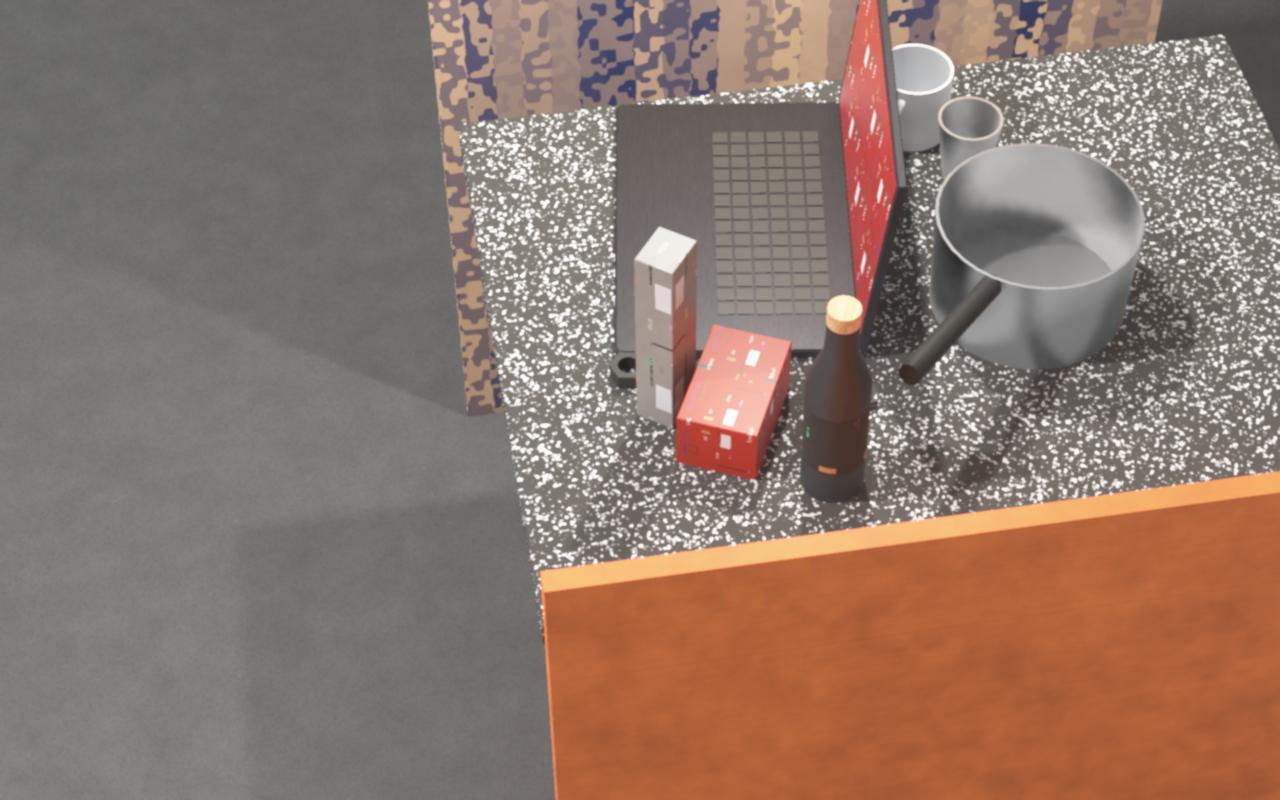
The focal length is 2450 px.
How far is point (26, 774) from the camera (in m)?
2.916
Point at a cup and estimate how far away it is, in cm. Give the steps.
Pixel: (967, 130)
Edges: (940, 139), (998, 135)
Size in pixels = √((998 - 940)² + (139 - 135)²) = 58 px
True size ≈ 5.8 cm
Depth = focal length · true size / size in pixels = 2450 · 5.8 / 58 = 245.0 cm
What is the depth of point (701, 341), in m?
2.388
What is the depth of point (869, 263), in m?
2.346
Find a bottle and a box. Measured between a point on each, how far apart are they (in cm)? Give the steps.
Bottle: pixel (836, 409), depth ≈ 217.0 cm
Box: pixel (665, 324), depth ≈ 222.5 cm
Difference in the image plane ≈ 16.9 cm
Depth difference = 222.5 - 217.0 = 5.5 cm
Total distance = √(difference in the image plane² + depth difference²) = √(16.9² + 5.5²) = 17.8 cm
